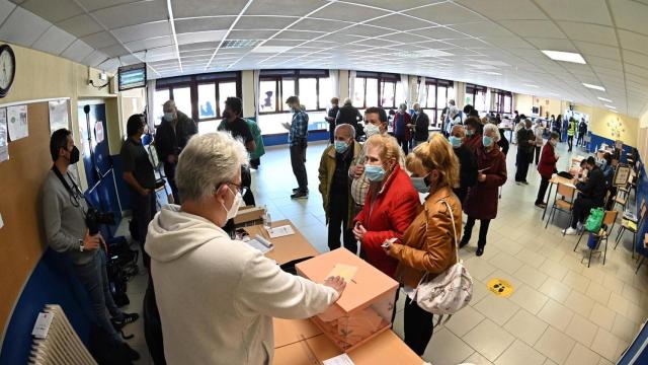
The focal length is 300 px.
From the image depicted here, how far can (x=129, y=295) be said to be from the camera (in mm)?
3209

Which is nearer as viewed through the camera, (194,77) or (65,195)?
(65,195)

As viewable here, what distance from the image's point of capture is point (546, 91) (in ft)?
36.6

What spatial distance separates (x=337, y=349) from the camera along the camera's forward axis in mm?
1396

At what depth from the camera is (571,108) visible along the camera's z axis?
18.2 m

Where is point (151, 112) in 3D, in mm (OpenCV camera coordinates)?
(-5284, -2154, 9164)

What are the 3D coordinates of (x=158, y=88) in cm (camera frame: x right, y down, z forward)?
(-519, -294, 938)

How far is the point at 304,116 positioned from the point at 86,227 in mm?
4052

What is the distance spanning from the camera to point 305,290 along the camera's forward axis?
104cm

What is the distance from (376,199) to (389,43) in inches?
159

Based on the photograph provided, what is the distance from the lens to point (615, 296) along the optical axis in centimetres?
343

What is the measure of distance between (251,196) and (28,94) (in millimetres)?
2467

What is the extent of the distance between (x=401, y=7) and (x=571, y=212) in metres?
4.73

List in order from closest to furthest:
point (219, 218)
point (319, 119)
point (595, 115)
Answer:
1. point (219, 218)
2. point (319, 119)
3. point (595, 115)

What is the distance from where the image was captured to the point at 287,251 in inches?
94.3

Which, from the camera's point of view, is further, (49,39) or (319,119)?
(319,119)

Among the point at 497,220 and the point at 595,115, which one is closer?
the point at 497,220

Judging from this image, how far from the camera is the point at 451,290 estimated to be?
5.55ft

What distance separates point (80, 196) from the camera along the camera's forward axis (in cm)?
243

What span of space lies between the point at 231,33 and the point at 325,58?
4074 millimetres

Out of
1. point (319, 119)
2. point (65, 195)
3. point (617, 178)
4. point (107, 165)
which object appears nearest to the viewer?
point (65, 195)

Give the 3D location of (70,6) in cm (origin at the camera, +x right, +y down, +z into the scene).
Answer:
(-178, -123, 210)

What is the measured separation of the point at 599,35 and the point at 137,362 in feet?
15.5
